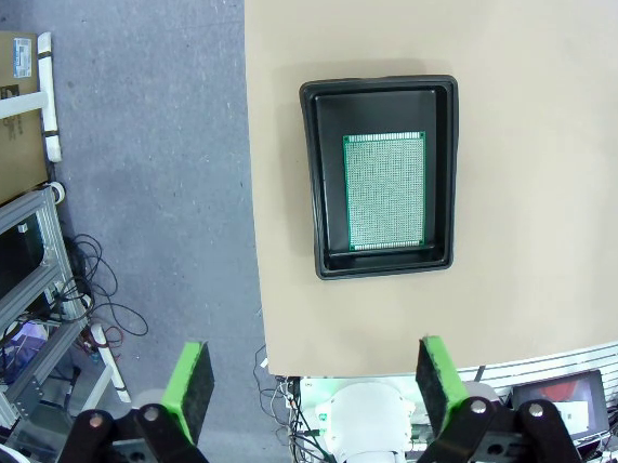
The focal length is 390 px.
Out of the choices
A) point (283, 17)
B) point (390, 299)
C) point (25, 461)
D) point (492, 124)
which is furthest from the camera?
point (25, 461)

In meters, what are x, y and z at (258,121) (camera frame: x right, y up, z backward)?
(-0.048, 0.104, -0.357)

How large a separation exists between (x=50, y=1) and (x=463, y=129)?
1481 millimetres

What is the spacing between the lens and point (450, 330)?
0.450 m

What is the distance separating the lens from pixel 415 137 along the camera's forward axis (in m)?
0.356

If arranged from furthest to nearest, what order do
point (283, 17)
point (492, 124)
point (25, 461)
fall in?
point (25, 461) → point (492, 124) → point (283, 17)

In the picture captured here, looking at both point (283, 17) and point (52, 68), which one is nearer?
point (283, 17)

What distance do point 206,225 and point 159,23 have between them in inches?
28.10

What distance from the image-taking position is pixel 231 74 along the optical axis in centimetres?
113.1

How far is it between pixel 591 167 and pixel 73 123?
1495 mm

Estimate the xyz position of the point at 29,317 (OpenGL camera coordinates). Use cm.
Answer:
(-109.0, -33.8, -122.2)

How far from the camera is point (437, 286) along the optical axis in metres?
0.425

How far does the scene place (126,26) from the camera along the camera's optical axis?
42.01 inches

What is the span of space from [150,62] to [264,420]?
64.59 inches

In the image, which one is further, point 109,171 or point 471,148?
point 109,171

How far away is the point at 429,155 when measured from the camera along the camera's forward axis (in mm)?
362

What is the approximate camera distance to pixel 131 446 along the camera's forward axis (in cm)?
9.0

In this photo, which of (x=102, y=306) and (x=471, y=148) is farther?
(x=102, y=306)

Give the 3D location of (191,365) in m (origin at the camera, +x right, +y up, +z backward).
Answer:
(-0.041, -0.046, -0.125)

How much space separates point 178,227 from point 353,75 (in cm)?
114.6

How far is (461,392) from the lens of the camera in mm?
104

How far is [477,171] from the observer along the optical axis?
37.0cm

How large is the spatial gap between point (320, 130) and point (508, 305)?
31.1 cm
